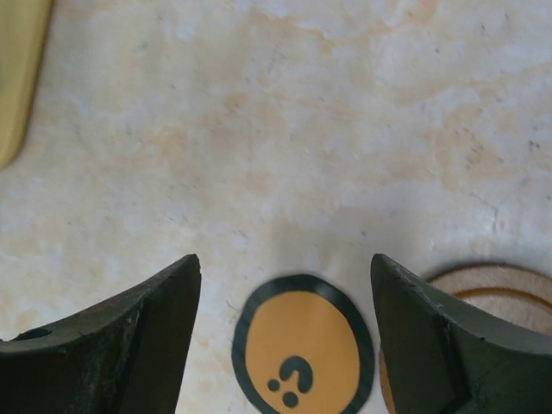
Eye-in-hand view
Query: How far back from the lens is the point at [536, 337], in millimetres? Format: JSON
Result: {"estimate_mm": 69}
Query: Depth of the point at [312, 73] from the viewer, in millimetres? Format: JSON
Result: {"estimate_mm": 205}
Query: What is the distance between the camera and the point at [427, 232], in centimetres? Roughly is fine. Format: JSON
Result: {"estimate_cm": 19}
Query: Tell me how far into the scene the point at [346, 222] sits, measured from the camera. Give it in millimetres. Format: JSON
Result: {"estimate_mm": 202}
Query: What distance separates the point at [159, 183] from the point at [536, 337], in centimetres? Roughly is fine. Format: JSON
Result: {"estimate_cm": 21}
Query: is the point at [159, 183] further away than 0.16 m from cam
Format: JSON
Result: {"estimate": true}
